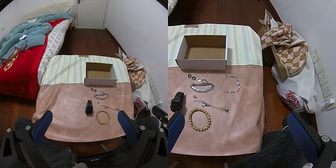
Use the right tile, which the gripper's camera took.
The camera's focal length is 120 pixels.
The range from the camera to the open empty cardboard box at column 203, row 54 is 459 mm.
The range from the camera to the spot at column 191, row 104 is 372 mm.
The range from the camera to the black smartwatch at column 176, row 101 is 318 mm.
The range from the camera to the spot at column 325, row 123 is 739 mm.
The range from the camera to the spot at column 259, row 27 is 1261 mm.
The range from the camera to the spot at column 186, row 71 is 415 mm.
